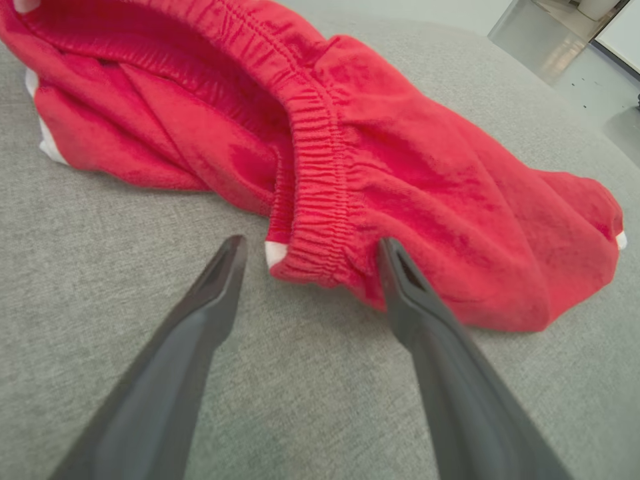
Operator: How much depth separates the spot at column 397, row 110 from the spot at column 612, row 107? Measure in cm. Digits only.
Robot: 184.5
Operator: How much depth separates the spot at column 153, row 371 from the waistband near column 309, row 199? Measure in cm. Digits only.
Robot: 4.0
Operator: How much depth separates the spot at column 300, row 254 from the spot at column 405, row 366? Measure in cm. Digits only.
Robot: 3.7
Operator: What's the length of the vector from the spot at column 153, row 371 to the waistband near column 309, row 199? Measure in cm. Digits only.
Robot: 6.3
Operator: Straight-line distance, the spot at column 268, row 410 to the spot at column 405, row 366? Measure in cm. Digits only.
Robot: 6.0
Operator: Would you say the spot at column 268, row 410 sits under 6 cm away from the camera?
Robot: no
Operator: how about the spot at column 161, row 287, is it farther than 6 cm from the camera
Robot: yes
